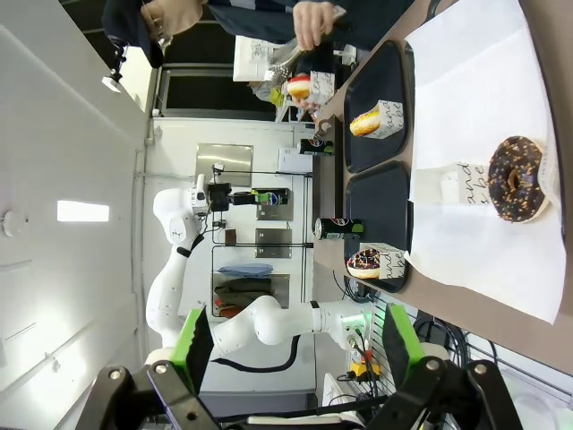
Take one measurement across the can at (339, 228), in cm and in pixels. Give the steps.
Physical size ≈ 12.5 cm
Edge pixels: (314, 228), (363, 228)
Size in the image = 363 - 314 = 49 px
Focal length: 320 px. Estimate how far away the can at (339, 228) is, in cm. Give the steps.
Distance = focal length * physical size / size in the image = 320 * 12.5 / 49 = 81.6 cm
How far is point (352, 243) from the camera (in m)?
0.876
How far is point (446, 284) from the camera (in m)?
0.454
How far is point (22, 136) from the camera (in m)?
1.859
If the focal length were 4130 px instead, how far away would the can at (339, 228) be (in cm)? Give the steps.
Distance = focal length * physical size / size in the image = 4130 * 12.5 / 49 = 1053.6 cm
